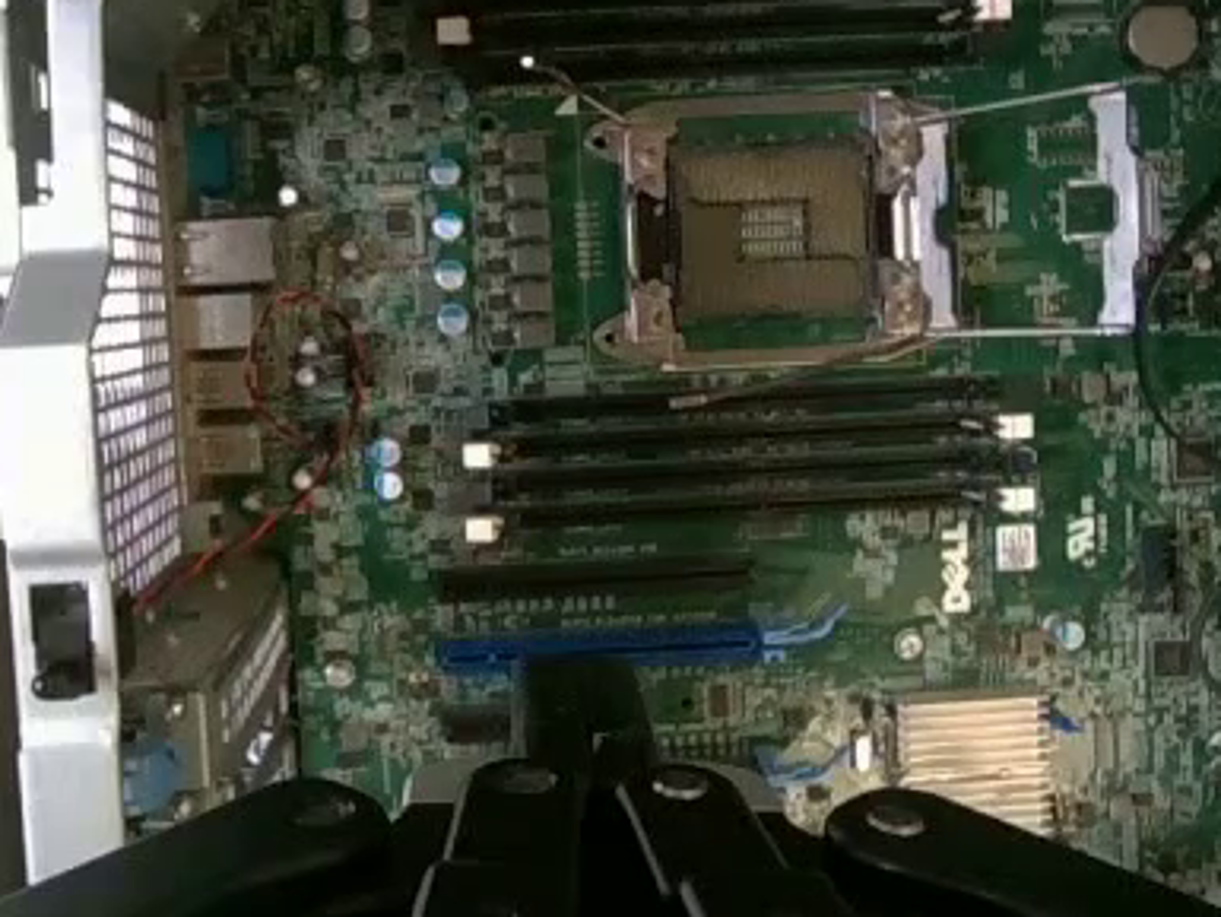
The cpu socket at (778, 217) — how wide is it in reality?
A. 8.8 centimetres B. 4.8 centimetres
A.
